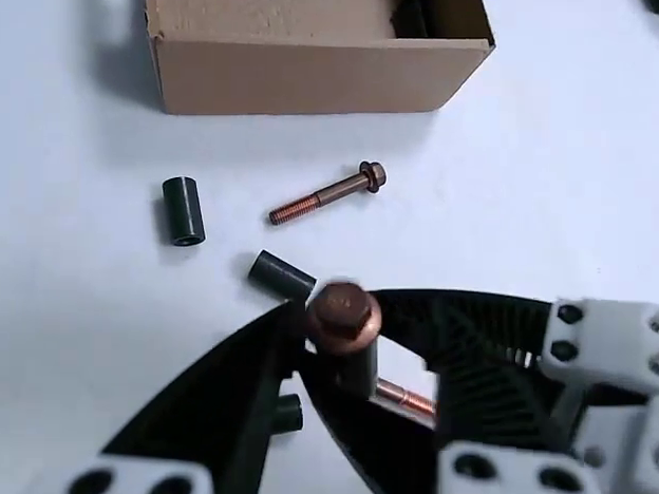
Is the dark sleeve at [359, 373] more distant from the camera than 200 mm? Write 1 for yes and 0 for no. -> 0
In this picture, how far from the camera is point [469, 298]? -> Roughly 146 mm.
How far from the camera would you say point [642, 258] is? -> Roughly 337 mm.
Give me the depth of point [85, 356]. -> Roughly 231 mm.
Report the depth value at point [64, 208]. -> Roughly 253 mm.
Work out how far point [543, 469] is from the camera's viewpoint. -> Roughly 75 mm.
Distance of point [44, 224] from the lens? -> Roughly 248 mm.
